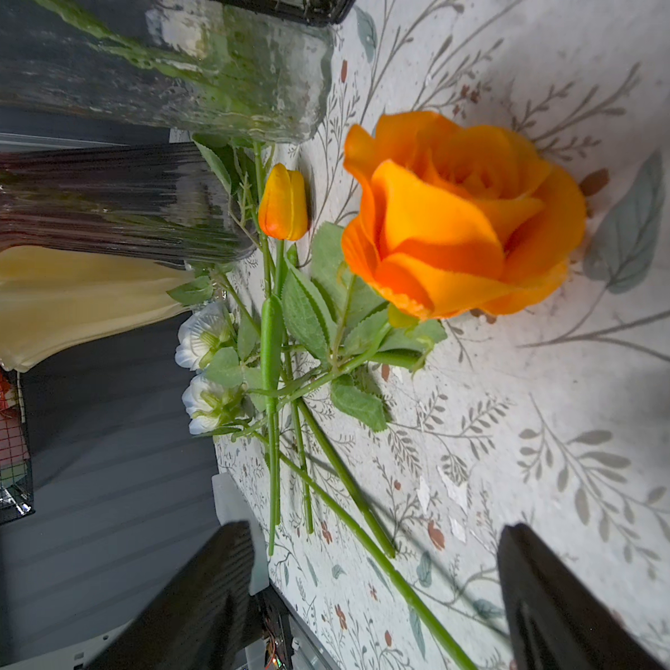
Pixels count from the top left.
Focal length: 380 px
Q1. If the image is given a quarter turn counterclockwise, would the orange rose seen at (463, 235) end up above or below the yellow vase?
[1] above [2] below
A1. 1

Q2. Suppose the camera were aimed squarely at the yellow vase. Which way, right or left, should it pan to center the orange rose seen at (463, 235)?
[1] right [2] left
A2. 1

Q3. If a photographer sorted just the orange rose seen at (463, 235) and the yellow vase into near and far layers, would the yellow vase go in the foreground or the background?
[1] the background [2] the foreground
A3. 1

